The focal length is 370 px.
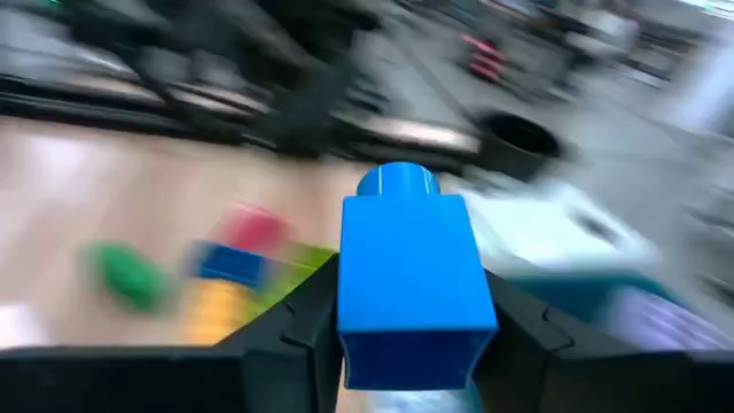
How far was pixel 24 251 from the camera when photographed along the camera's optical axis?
30.3cm

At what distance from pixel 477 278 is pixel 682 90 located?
5.069m

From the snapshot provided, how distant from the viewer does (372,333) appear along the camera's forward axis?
7.1 cm

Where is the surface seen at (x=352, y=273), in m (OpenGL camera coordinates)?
(-0.003, -0.014, -0.079)

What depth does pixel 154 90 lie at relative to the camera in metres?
0.450

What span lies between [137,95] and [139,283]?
0.346m

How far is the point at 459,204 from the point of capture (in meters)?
0.093

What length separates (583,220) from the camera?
473 millimetres

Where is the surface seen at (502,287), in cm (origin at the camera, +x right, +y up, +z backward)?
(3.0, -1.8, -8.4)

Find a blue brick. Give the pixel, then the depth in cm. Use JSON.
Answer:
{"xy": [410, 273], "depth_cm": 7.9}

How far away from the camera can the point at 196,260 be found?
31.4 cm

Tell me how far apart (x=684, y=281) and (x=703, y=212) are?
3.672 feet

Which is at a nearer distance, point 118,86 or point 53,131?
point 53,131

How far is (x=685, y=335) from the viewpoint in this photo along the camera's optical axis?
0.976ft

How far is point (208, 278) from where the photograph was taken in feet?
1.006

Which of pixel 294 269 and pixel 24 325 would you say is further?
pixel 294 269

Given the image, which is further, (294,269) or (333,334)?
(294,269)

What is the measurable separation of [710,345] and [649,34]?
459.9cm
